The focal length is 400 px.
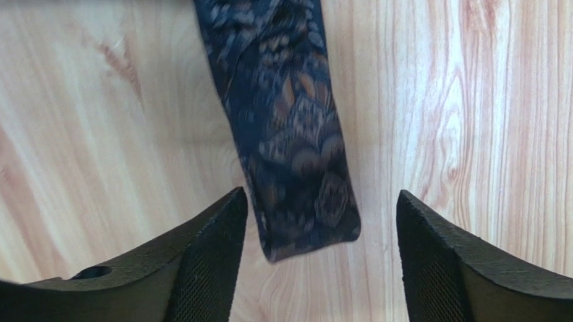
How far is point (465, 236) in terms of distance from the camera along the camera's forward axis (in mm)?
99

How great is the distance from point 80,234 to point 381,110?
147 mm

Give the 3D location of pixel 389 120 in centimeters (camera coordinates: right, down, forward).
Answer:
(4.3, -1.7, 16.4)

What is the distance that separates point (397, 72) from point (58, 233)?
167mm

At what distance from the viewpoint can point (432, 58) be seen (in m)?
0.153

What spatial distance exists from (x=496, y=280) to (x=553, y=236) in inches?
5.69

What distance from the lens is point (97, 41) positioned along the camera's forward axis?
15.8cm

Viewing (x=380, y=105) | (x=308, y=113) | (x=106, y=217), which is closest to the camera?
(x=308, y=113)

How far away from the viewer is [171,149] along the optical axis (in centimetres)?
17.4

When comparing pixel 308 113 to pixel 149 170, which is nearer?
pixel 308 113

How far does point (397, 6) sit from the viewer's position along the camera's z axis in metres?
0.147

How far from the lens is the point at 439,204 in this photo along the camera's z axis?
0.584 ft

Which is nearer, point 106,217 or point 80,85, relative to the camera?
point 80,85

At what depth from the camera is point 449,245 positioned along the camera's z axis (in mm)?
92

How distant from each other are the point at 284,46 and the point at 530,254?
0.155 m

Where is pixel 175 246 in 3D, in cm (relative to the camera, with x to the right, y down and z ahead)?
(-2.5, 1.9, 9.5)

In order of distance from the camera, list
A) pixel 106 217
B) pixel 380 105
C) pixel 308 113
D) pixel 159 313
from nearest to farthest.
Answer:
pixel 159 313 < pixel 308 113 < pixel 380 105 < pixel 106 217

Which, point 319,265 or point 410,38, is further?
point 319,265

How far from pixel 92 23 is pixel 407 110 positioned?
0.127 metres

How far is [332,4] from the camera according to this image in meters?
0.148

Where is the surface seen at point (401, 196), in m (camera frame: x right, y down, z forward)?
(0.042, 0.013, 0.143)

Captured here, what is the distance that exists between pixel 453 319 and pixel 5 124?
18.2 centimetres

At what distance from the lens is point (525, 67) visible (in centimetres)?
15.2
